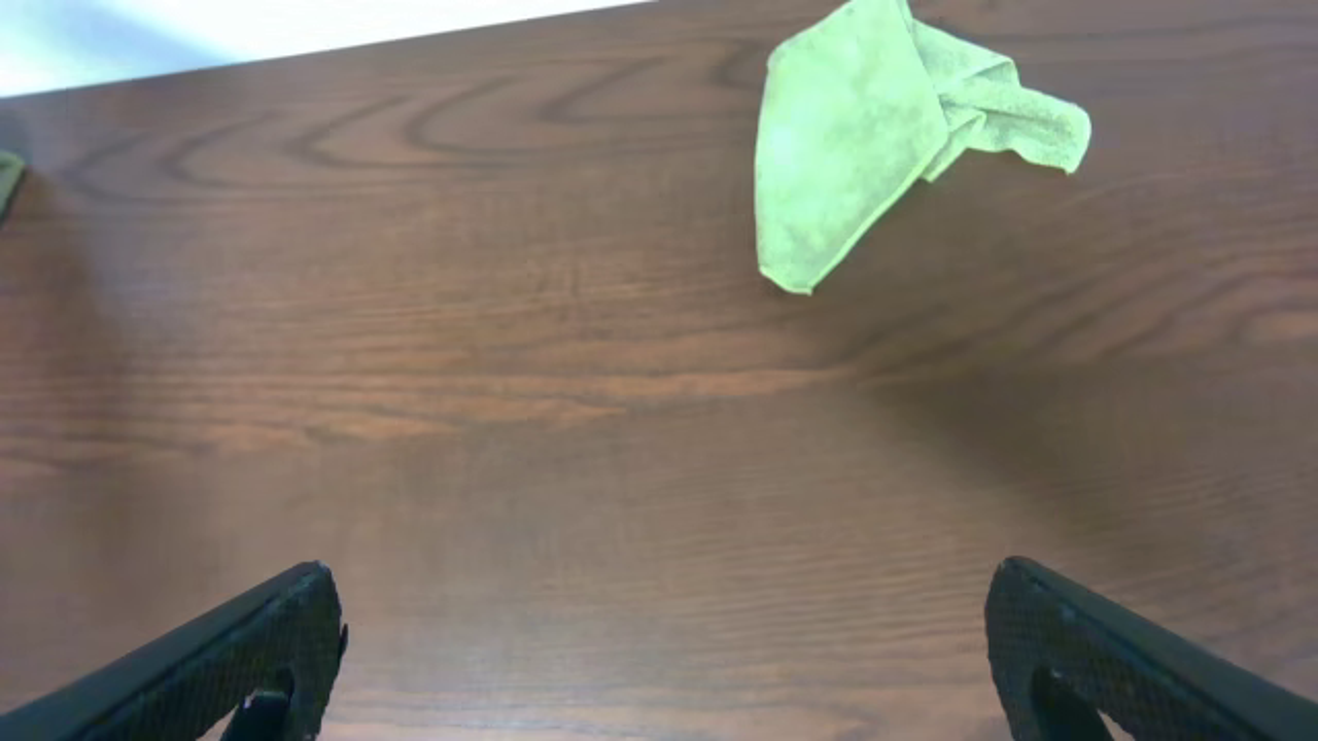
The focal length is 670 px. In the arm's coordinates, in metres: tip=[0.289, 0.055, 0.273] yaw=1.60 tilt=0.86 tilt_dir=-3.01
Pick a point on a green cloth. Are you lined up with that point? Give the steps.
Green cloth: at (890, 95)
Spot straight below the gripper: (717, 652)
Gap right in the image: about 0.123 m
Gap up in the image: about 0.329 m
Image right, in the arm's axes = (cos(yaw), sin(yaw)) = (cos(1.60), sin(1.60)) = (-0.029, 1.000)
Image up, in the arm's axes = (-sin(yaw), cos(yaw)) = (-1.000, -0.029)
Move = gap right * image right + gap up * image up = 0.123 * (-0.029, 1.000) + 0.329 * (-1.000, -0.029) = (-0.333, 0.113) m
Target = tip + move = (0.289, 0.055) + (-0.333, 0.113) = (-0.044, 0.168) m
Length of the move = sqrt((-0.333)^2 + 0.113^2) = 0.352 m
Lined up (within 0.02 m)? 0.352 >= 0.02, so no
